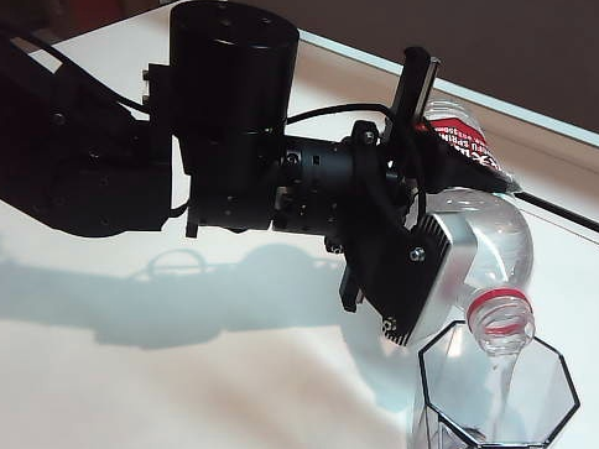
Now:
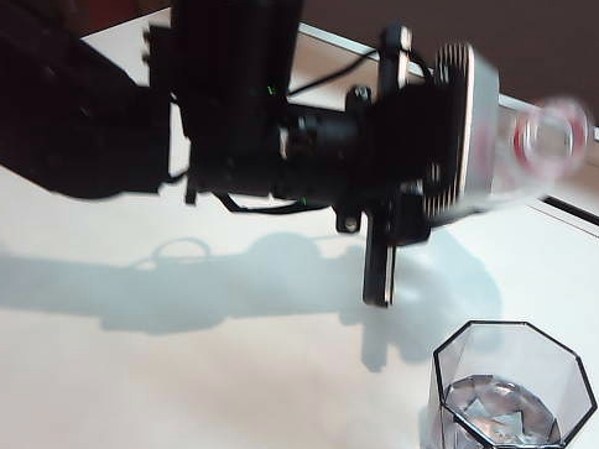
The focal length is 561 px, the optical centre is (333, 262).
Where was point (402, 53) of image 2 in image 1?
moved
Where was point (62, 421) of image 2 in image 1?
[61, 430]
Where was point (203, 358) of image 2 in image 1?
[198, 366]
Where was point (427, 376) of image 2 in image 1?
[417, 379]
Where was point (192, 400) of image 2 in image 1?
[187, 407]
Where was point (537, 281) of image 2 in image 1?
hidden
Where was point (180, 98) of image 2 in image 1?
moved
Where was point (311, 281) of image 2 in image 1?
[303, 288]
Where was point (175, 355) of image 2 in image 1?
[170, 364]
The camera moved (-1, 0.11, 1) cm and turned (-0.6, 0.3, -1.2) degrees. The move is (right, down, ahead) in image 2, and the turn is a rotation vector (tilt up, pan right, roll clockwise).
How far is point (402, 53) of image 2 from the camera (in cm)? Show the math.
Match in image 1: it moved, so can't triangulate
Depth ≈ 33.9 cm
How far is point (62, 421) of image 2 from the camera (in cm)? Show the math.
Match in image 1: (61, 430)
Lens distortion: small
Corrected for the turn = (61, 430) rotated by (0.6, -0.3, 1.2) degrees = (55, 418)
Parallax in x = 55 - 62 = -7 px, too small to triangulate
Depth ≈ 38.9 cm
